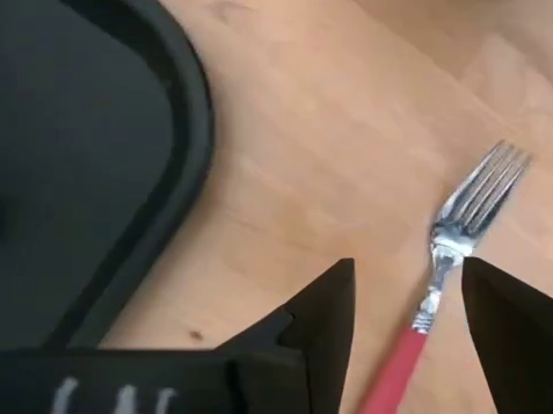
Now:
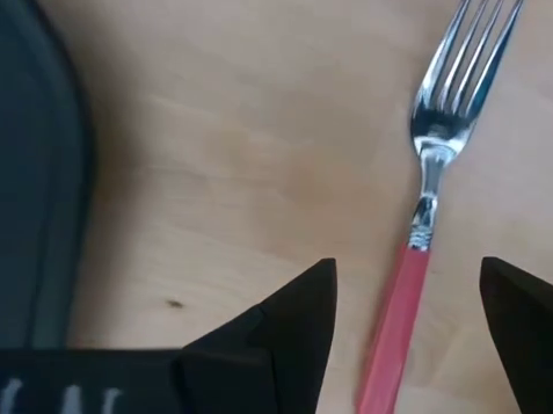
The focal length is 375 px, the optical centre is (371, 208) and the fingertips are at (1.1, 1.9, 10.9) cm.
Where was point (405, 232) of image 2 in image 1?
[410, 314]
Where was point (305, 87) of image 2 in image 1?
[360, 184]
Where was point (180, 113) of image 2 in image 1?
[263, 178]
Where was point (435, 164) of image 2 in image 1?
[445, 261]
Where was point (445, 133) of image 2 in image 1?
[456, 241]
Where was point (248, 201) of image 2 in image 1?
[291, 259]
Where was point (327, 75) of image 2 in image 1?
[378, 180]
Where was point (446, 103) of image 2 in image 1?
[461, 220]
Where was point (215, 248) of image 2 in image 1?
[248, 290]
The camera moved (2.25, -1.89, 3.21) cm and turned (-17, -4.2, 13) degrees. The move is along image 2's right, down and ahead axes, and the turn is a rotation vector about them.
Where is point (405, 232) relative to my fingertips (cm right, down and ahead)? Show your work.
Same point in image 1: (410, 314)
Lens distortion: small
Without the rotation = (410, 314) rotated by (17, 4.2, -13) degrees = (446, 187)
Disparity in y = 187 - 232 = -45 px
Pixels from centre = 187 - 208 = -21 px
Depth = (focal length * move down - pixels from centre * move ahead) / disparity = (375 * (-1.89) - (-21) * 3.21) / (-45) = (-708.75 - (-67.41)) / (-45) = -641.34 / (-45) = 14.3 cm
Right of the camera = (x - centre x) * depth / focal length = (405 - 371) * 14.3 / 375 = 1.3 cm
Down from the camera = (y - centre y) * depth / focal length = (232 - 208) * 14.3 / 375 = 0.9 cm
From the fingertips = (right, down, depth) - fingertips = (1.3, 0.9, 14.3) - (1.1, 1.9, 10.9) = (0.2, -1.0, 3.4) cm
Between the fingers? no
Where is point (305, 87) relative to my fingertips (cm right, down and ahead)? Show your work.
Same point in image 1: (360, 184)
Lens distortion: small
Without the rotation = (360, 184) rotated by (17, 4.2, -13) degrees = (369, 68)
Disparity in x = 369 - 305 = 64 px
Pixels from centre = 369 - 371 = -2 px
Depth = (focal length * move right - pixels from centre * move ahead) / disparity = (375 * 2.25 - (-2) * 3.21) / 64 = (843.75 - (-6.42)) / 64 = 850.17 / 64 = 13.3 cm
Right of the camera = (x - centre x) * depth / focal length = (305 - 371) * 13.3 / 375 = -2.3 cm
Down from the camera = (y - centre y) * depth / focal length = (87 - 208) * 13.3 / 375 = -4.3 cm
From the fingertips = (right, down, depth) - fingertips = (-2.3, -4.3, 13.3) - (1.1, 1.9, 10.9) = (-3.4, -6.2, 2.4) cm
Between the fingers? no
